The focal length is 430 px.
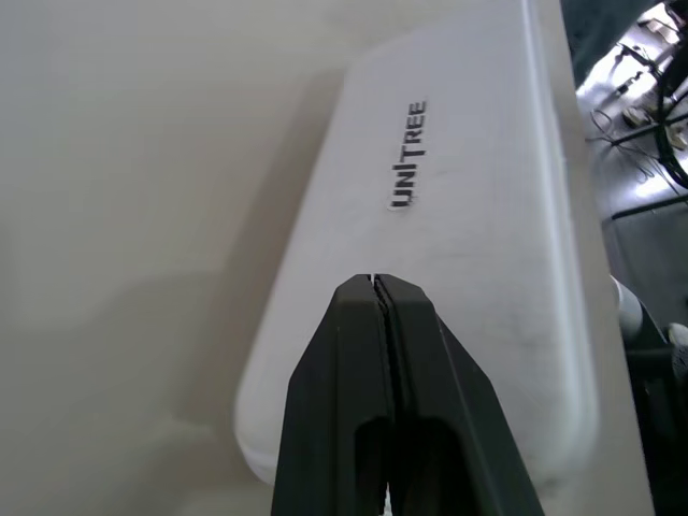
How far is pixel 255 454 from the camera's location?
9.3cm

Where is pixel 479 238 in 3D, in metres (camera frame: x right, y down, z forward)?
(0.037, -0.007, 0.111)

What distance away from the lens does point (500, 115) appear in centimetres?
13.3

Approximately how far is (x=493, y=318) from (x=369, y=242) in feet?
0.136

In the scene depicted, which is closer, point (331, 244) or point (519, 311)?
point (519, 311)

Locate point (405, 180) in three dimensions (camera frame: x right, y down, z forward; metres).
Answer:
(0.020, -0.026, 0.132)

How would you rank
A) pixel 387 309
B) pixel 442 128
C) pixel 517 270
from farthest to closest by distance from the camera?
pixel 442 128, pixel 517 270, pixel 387 309

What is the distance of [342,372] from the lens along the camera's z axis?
0.202 ft

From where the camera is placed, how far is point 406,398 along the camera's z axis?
6.0 cm

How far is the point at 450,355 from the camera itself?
68mm

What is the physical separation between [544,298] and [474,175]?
0.150 feet

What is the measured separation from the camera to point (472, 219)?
0.115 m

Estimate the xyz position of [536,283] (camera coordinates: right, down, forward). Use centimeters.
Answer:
(4.5, 0.5, 9.7)

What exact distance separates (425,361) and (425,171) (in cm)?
8.1

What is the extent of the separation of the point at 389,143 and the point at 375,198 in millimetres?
25

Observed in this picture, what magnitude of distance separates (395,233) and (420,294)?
0.043m

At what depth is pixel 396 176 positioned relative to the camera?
134 millimetres

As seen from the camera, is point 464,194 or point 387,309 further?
point 464,194

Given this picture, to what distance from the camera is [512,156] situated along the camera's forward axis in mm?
124

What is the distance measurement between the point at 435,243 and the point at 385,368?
58 mm

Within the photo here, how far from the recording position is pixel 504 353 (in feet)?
0.299

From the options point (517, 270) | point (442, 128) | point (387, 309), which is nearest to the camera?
point (387, 309)
